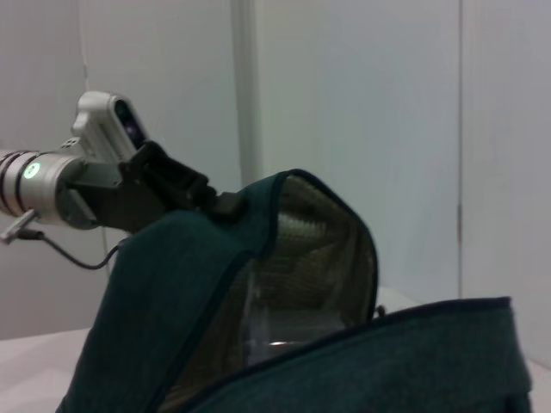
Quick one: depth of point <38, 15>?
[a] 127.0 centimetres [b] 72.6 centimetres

[a]

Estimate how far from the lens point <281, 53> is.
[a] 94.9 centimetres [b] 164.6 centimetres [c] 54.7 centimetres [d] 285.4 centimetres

[a]

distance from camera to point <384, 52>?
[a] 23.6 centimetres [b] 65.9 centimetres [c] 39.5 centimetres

[b]

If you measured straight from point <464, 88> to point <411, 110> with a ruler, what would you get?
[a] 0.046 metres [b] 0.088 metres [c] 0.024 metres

[b]

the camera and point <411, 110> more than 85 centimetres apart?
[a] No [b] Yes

[a]

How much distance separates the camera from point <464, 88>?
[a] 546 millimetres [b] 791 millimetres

[a]

